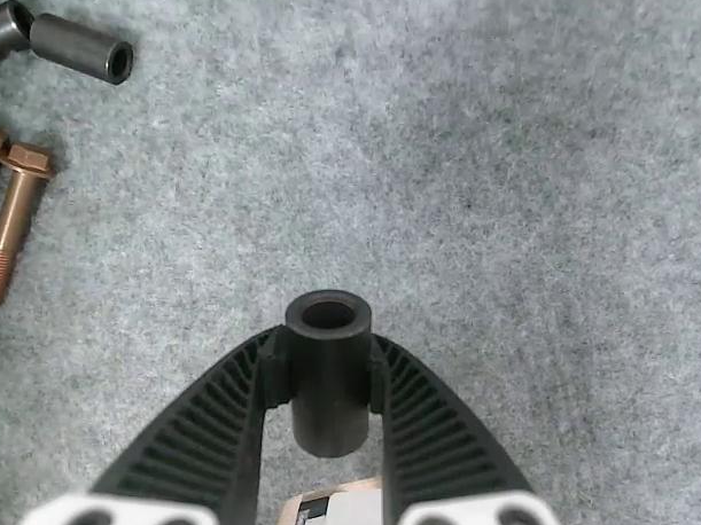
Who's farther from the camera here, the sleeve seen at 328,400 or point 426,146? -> Point 426,146.
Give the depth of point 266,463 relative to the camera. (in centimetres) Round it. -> Approx. 23 centimetres.
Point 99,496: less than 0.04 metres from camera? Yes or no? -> No.
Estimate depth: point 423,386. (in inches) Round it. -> Approx. 4 inches.
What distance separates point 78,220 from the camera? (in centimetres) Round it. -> Approx. 23 centimetres.
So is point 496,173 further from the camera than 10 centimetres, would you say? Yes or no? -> Yes.
